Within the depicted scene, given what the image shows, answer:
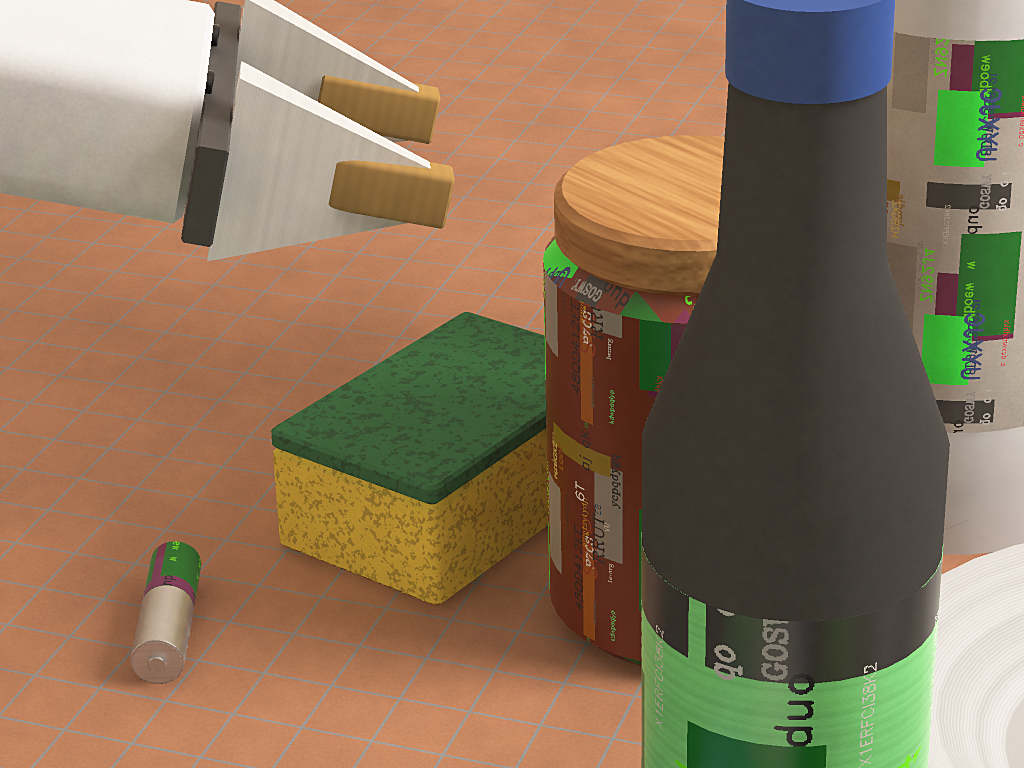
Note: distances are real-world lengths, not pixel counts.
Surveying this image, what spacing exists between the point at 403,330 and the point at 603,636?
0.213 meters

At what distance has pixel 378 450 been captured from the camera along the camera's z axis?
0.679 m

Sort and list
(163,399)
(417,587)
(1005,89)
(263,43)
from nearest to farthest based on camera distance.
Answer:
(263,43) → (1005,89) → (417,587) → (163,399)

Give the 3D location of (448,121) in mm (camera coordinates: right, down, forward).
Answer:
(-26, -108, 1000)

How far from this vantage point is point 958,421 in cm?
67.7

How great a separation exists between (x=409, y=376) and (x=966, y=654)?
18.6 centimetres

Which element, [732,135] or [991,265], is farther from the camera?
[991,265]

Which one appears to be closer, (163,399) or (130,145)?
(130,145)

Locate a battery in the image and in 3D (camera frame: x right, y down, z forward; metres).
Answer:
(166, 613), at (-0.093, 0.062, 0.655)

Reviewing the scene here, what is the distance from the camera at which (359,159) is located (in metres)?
0.477

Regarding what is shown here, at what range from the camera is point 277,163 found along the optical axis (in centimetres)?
47.3

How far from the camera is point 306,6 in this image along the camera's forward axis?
112.9 cm

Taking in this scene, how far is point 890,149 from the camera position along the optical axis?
0.647m

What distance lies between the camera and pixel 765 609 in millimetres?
463

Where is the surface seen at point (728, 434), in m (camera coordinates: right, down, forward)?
(0.040, 0.009, 0.455)

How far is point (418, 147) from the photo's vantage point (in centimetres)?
97.6

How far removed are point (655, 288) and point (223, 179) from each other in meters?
0.167

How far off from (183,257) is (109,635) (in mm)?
246
